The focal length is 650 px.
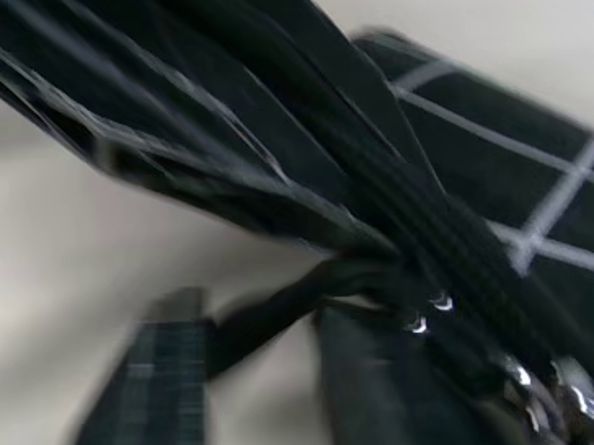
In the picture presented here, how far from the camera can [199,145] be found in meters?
0.08

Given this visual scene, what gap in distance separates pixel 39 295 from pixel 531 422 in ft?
0.35

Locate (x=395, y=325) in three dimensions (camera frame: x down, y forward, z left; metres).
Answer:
(0.013, 0.084, -0.012)

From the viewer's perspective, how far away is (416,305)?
8.4 cm

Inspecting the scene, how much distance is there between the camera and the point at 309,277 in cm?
9.1

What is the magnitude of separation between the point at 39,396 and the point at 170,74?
8.4 centimetres

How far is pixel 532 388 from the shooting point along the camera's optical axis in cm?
7.6

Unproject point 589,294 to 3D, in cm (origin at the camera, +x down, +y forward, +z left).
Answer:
(1.0, 9.8, -4.2)

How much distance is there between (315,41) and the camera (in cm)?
8.5

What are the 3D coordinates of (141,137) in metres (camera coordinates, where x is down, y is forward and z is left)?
(-0.010, 0.078, 0.019)

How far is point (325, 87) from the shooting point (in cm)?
8.2

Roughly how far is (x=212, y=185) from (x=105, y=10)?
2.6 centimetres

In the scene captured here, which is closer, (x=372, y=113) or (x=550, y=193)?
(x=372, y=113)

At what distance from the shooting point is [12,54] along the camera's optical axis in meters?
0.08

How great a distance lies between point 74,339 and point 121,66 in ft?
0.26

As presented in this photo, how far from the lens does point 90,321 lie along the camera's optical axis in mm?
139

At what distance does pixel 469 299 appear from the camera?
0.08 meters

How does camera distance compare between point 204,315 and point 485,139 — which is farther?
point 485,139

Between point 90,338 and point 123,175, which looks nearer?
point 123,175
